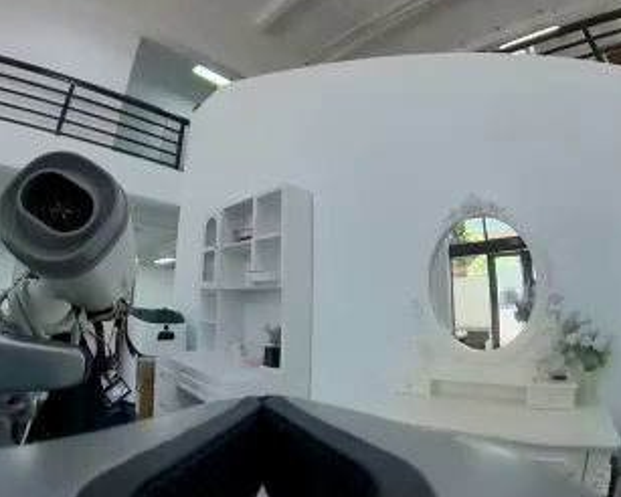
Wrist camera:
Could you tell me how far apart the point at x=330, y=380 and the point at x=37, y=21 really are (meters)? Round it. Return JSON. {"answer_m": 5.5}
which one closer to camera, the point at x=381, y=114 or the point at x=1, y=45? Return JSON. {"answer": "point at x=381, y=114"}
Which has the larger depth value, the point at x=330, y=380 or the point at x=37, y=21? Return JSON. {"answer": "point at x=37, y=21"}
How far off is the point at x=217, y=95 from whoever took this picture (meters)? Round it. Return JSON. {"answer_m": 3.4}
